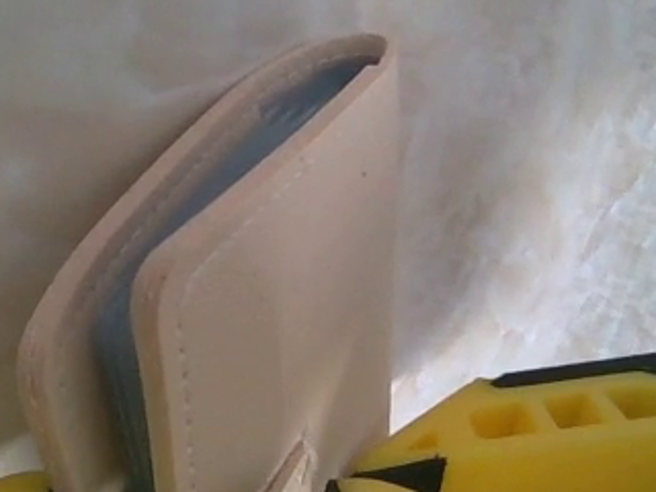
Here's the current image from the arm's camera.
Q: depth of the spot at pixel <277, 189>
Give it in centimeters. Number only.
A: 8.9
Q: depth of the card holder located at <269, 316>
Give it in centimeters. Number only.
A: 9.2
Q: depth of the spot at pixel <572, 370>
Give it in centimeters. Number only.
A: 15.6
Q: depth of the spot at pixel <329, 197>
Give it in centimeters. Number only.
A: 10.3
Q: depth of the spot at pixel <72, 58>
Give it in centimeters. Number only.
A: 9.0
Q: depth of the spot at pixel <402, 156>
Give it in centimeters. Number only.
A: 16.2
